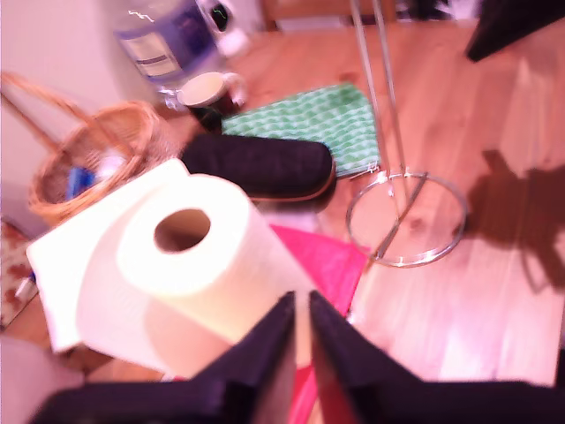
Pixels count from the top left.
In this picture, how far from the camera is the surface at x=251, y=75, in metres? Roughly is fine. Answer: It's roughly 0.79 m from the lens.
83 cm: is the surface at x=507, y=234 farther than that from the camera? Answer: No.
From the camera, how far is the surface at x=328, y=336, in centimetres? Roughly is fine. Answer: It's 10 cm away.
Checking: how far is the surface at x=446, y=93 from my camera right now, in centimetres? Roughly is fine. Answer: The surface at x=446, y=93 sits about 59 cm away.
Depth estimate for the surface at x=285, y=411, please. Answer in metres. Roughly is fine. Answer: The camera is 0.11 m from the surface at x=285, y=411.
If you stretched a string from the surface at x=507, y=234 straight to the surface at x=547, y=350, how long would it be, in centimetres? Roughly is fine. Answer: Around 12 cm.
